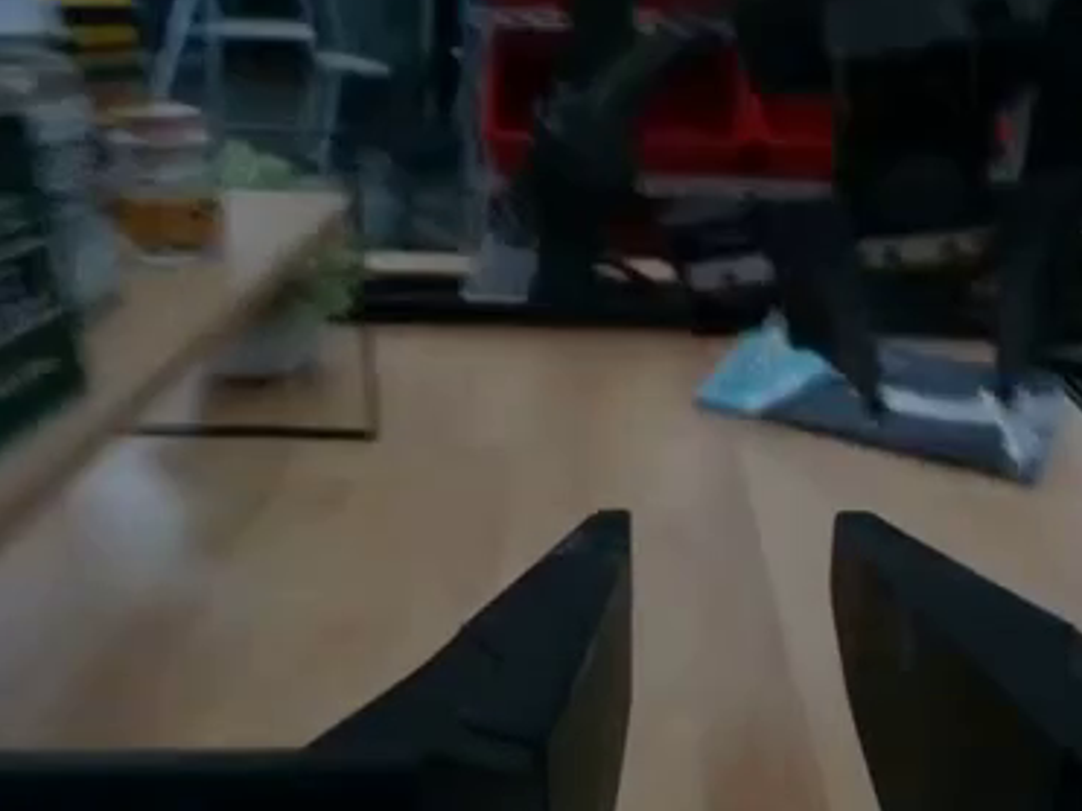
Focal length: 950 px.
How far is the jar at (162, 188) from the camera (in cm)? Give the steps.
Actual span ≈ 5.9 cm
Edges: (152, 105), (172, 258)
Apparent span = √((172 - 152)² + (258 - 105)²) = 154 px
Depth = focal length · actual span / apparent span = 950 · 5.9 / 154 = 36.4 cm
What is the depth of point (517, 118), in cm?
205.1
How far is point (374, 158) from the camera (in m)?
3.048
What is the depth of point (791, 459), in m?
0.558
